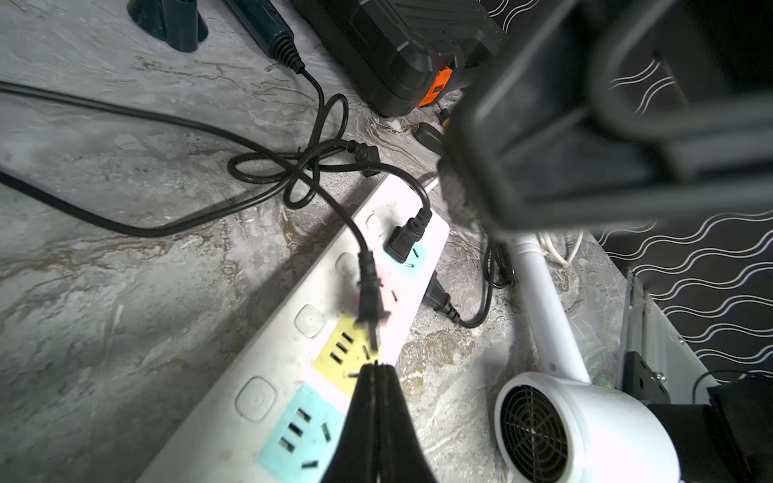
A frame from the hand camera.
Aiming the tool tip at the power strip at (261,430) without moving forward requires 5 centimetres to the left and 4 centimetres down.
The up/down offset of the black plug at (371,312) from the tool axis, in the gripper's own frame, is 3 centimetres down.
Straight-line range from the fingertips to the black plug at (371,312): 7 centimetres.
